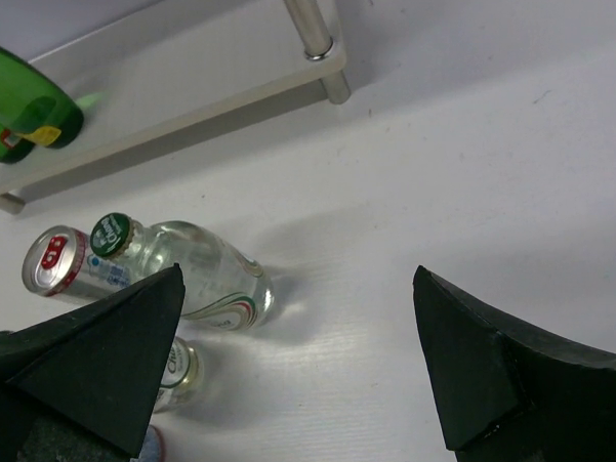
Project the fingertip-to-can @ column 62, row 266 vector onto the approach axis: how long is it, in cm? 7.5
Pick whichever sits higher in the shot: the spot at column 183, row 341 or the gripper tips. the gripper tips
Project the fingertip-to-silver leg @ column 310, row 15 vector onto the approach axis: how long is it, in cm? 25.9
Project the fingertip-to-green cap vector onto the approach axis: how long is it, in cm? 5.6
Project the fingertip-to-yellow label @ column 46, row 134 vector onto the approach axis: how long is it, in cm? 26.3
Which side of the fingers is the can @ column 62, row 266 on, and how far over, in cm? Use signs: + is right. -16.8
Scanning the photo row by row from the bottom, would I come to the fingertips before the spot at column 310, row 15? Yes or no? yes
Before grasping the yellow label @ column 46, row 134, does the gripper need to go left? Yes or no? yes
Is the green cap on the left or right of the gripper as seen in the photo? left
